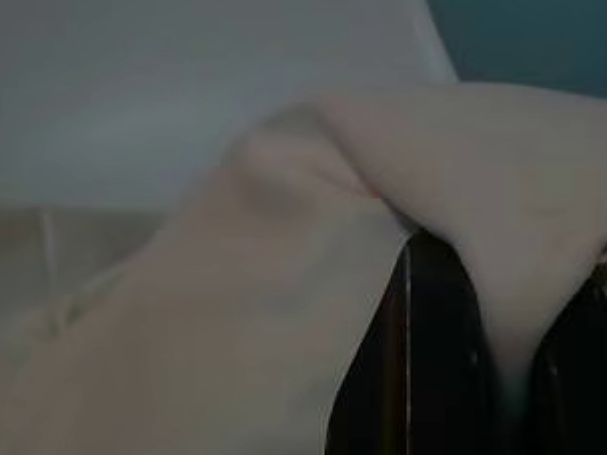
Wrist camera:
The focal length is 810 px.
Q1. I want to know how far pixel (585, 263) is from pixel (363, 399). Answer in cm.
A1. 2.8

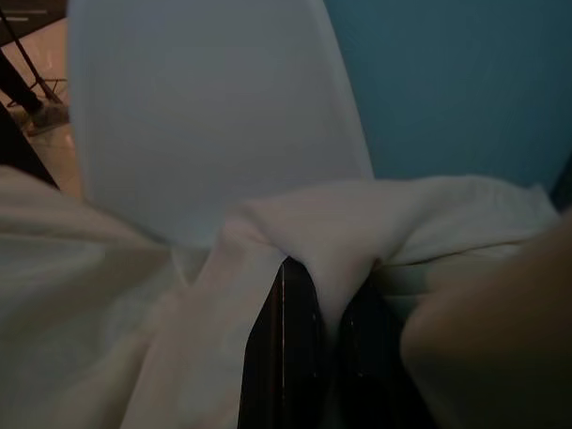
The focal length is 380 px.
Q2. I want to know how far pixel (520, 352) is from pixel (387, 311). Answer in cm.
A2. 2.4

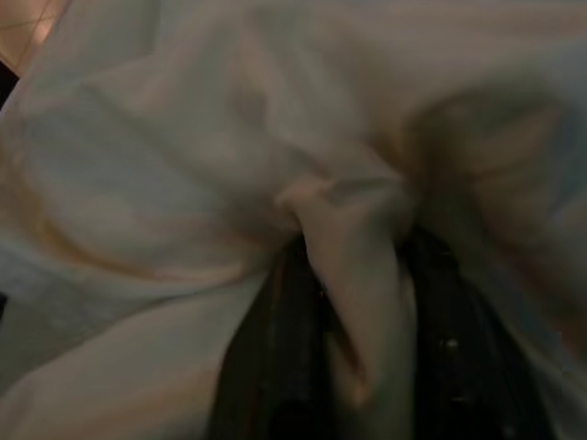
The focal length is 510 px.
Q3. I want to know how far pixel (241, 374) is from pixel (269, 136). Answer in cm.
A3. 4.0

